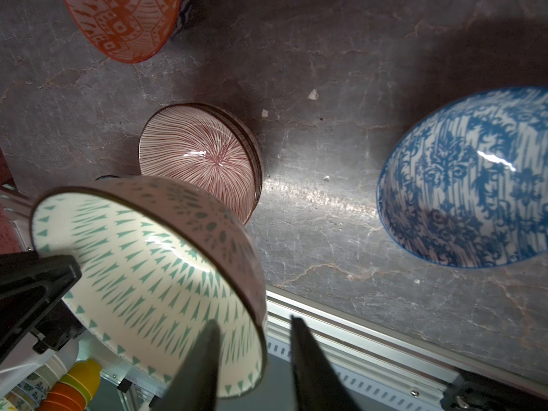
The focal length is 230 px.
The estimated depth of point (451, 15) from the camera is 17 cm.
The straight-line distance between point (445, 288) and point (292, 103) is 24 cm.
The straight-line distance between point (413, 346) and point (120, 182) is 37 cm.
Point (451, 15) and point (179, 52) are 23 cm apart.
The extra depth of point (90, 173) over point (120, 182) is 24 cm.
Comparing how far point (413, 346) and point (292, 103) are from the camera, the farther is point (413, 346).
